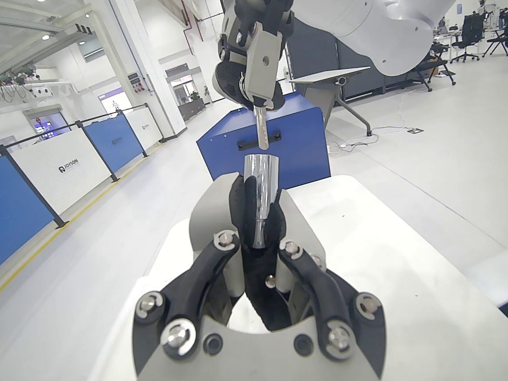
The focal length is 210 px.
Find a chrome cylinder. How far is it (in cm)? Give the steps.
Pixel: (262, 168)
Edge pixels: (257, 248), (262, 154)
Span in pixels = sqrt((262 - 257)**2 + (248 - 154)**2) = 94 px
Physical span ~ 5.1 cm
Depth = focal length * physical span / span in pixels = 210 * 5.1 / 94 = 11.4 cm
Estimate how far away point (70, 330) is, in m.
1.200
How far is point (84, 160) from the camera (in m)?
3.394
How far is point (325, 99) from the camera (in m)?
2.408
